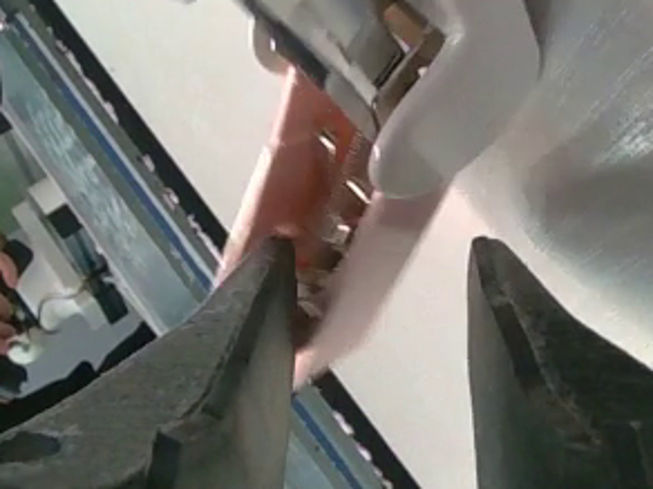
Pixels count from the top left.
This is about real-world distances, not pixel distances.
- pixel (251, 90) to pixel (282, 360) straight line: 4.9 inches.
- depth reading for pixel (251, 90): 9.0 inches.
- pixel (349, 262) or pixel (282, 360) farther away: Pixel (349, 262).
